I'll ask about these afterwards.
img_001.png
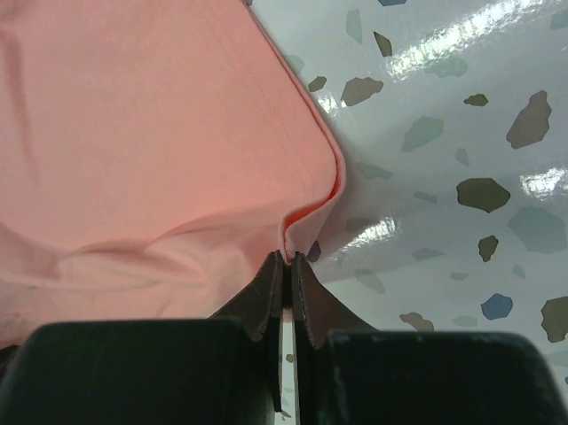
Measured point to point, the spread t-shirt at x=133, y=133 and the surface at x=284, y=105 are 108 millimeters apart.
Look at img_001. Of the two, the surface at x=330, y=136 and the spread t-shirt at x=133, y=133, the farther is the spread t-shirt at x=133, y=133.
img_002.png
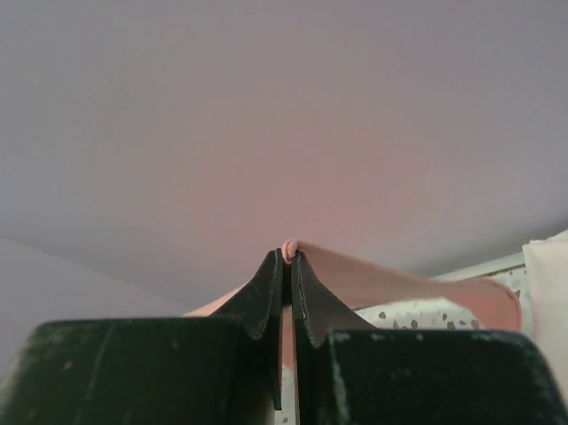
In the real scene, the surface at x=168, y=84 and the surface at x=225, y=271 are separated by 451 millimeters, point to point.
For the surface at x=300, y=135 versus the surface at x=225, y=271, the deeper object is the surface at x=225, y=271.
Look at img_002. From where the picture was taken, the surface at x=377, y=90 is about 346 millimeters away.
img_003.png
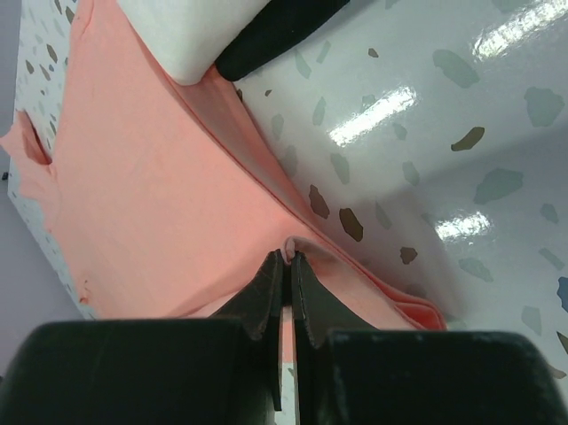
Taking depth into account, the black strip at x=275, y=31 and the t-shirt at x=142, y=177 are 219 millimeters apart.
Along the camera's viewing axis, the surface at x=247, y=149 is 204 millimeters out.
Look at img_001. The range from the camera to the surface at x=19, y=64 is 248 millimeters.
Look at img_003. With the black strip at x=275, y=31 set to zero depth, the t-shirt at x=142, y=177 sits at 171 millimeters.
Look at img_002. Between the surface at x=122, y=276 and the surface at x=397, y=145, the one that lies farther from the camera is the surface at x=122, y=276.
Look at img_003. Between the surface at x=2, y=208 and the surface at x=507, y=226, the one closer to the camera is the surface at x=507, y=226.
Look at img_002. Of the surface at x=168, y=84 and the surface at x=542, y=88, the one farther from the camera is the surface at x=168, y=84.
